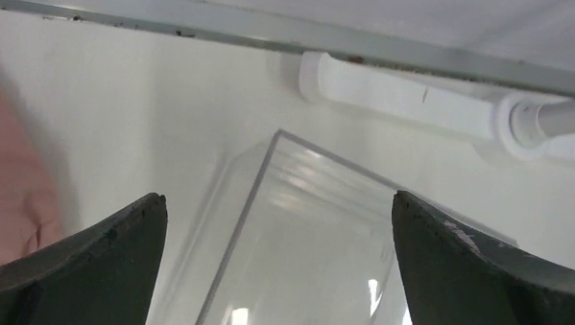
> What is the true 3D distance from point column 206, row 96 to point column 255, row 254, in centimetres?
10.6
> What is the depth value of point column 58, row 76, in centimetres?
23.9
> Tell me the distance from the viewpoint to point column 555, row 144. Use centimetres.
33.3
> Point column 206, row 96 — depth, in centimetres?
26.6
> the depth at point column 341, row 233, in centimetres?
28.6
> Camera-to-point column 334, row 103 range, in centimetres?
28.1
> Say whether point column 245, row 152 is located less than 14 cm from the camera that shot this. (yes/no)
no
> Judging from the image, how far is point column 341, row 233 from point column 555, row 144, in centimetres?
19.6
